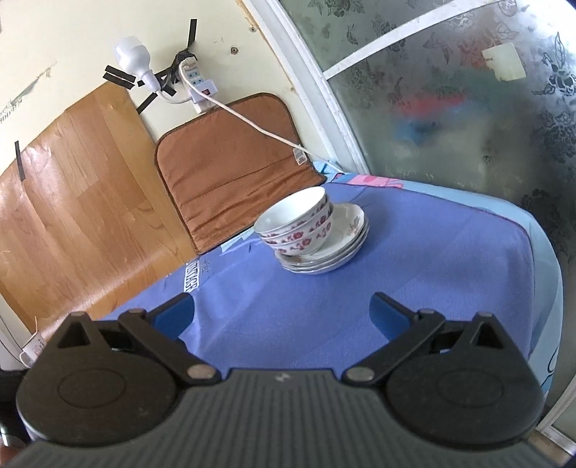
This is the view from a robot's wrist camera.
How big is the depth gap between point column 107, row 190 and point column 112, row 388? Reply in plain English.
Close to 542 millimetres.
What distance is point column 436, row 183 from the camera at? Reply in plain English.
Looks like 506 millimetres.
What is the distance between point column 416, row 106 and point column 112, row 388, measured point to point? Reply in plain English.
I'd say 555 millimetres.
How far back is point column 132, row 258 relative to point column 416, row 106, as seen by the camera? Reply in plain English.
Roughly 218 millimetres farther from the camera.
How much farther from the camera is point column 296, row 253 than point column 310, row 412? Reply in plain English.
Roughly 241 millimetres farther from the camera.
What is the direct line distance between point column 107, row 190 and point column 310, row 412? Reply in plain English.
Around 718 millimetres.
